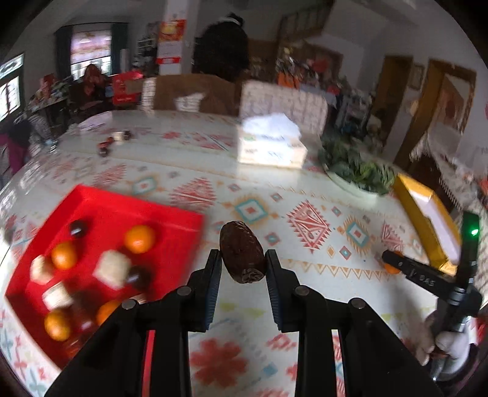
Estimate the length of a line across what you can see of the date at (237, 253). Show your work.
Actual span ≈ 2.6 cm
Opposite edges: (222, 258), (261, 246)
Span in pixels = √((261 − 222)² + (258 − 246)²) = 41 px
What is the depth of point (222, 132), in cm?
48.8
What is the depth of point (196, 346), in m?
0.14
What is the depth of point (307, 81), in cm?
227.6
